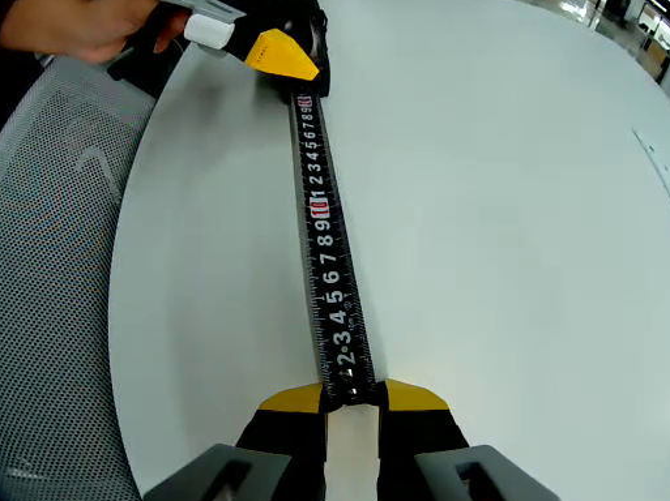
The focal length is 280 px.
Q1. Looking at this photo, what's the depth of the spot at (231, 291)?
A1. 5.9 inches.

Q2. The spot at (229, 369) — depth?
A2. 5.3 inches.

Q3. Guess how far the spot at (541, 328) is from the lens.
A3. 4.6 inches.

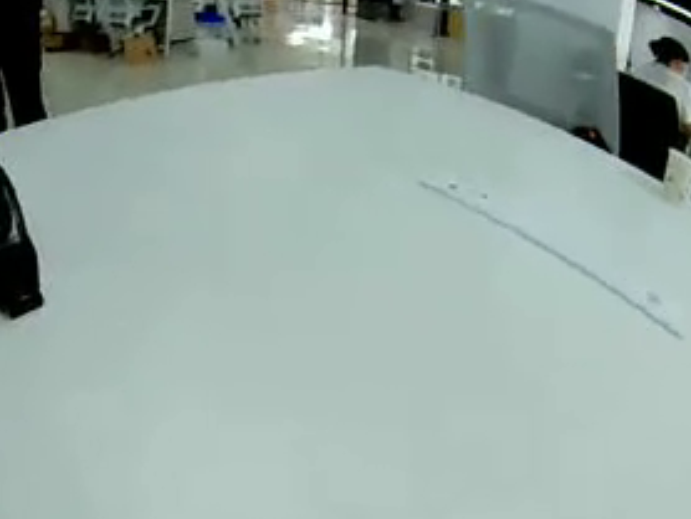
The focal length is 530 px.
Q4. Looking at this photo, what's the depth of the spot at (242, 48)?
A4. 151.4 inches.

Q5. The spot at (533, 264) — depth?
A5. 15.7 inches.

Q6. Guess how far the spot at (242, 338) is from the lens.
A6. 10.9 inches.

